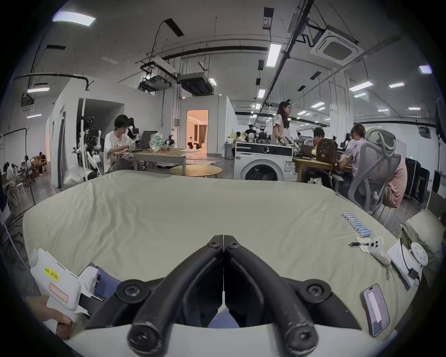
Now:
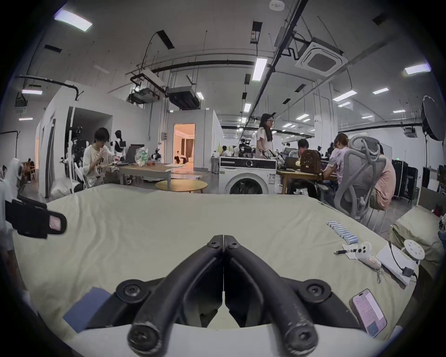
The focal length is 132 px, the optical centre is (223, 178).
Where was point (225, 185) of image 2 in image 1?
[241, 171]
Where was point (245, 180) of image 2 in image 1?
[260, 166]
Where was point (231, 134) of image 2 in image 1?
[244, 121]
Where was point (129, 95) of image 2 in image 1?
[140, 83]
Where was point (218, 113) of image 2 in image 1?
[231, 99]
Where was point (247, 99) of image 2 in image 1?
[261, 85]
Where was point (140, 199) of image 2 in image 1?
[155, 184]
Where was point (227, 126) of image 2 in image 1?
[241, 112]
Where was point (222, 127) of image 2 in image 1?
[236, 113]
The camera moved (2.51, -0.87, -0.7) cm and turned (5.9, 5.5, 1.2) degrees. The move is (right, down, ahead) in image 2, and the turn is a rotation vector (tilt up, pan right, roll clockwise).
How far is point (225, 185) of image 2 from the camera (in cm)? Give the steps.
Same point in image 1: (241, 171)
Lens distortion: small
Corrected for the turn = (241, 171) rotated by (-5.9, -5.5, -1.2) degrees = (228, 184)
Shift in x = 228 − 225 = 3 px, too small to triangulate
Depth by eye ≈ 134.3 cm
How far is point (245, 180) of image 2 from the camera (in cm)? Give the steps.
Same point in image 1: (260, 166)
Lens distortion: small
Corrected for the turn = (260, 166) rotated by (-5.9, -5.5, -1.2) degrees = (246, 179)
Shift in x = 246 − 245 = 1 px, too small to triangulate
Depth by eye ≈ 134.3 cm
